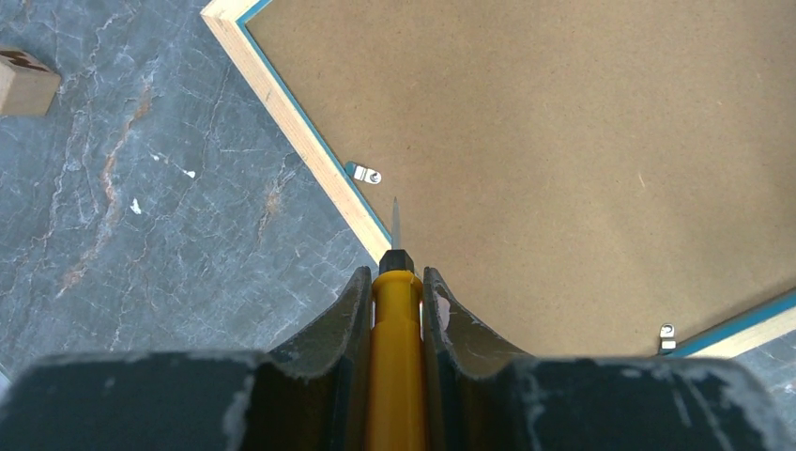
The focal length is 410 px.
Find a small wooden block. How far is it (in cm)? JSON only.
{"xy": [23, 83], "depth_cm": 23.2}
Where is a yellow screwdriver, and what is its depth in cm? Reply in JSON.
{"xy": [396, 329], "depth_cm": 10.8}
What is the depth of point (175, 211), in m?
0.269
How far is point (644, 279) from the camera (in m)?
0.245
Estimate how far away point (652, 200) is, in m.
0.232
